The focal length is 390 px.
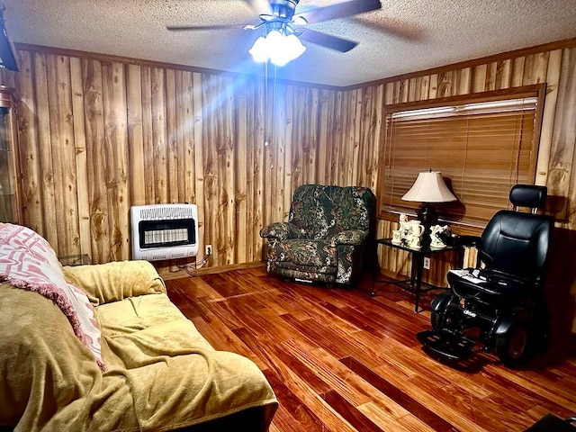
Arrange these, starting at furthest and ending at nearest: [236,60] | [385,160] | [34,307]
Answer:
[385,160]
[236,60]
[34,307]

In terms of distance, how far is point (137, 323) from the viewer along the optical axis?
2.08 meters

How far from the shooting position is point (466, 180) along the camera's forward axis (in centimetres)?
367

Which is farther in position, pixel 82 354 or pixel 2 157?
pixel 2 157

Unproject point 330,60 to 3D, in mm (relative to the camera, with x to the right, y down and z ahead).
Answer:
(403, -1463, 3670)

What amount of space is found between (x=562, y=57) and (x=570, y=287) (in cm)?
176

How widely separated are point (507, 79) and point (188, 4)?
2634 mm

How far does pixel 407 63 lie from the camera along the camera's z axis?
3670 mm

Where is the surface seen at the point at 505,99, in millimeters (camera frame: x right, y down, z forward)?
(1856, -995, 3324)

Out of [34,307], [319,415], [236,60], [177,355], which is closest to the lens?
[34,307]

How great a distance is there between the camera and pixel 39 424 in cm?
108

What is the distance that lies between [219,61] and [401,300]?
116 inches

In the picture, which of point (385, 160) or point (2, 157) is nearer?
point (2, 157)

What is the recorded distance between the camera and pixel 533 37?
2852 mm

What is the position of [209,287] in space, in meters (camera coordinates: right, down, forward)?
(-0.82, 0.74, 4.05)

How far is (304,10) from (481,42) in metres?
1.49

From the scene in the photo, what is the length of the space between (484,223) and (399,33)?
6.07 feet

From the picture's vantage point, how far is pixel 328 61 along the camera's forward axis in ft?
12.2

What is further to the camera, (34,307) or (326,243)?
(326,243)

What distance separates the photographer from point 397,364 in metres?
2.64

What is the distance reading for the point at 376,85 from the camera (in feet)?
14.8

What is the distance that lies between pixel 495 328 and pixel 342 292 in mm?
1618

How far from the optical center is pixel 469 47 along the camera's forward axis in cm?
312
